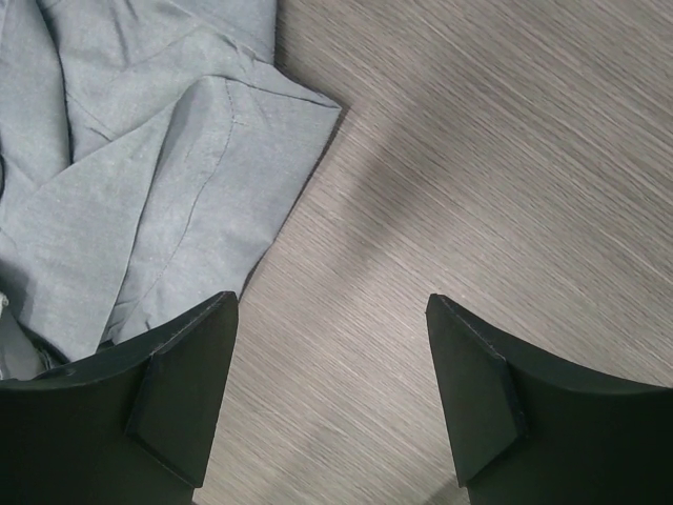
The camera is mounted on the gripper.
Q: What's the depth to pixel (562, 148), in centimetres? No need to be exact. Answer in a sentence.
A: It's roughly 23 cm from the lens.
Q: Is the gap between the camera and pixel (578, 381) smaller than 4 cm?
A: No
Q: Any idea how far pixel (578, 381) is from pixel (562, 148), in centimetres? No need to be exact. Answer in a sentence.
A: The distance is about 20 cm.
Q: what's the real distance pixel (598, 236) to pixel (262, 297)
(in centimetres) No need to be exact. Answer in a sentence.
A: I'd say 21 cm.
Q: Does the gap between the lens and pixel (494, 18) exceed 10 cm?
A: Yes
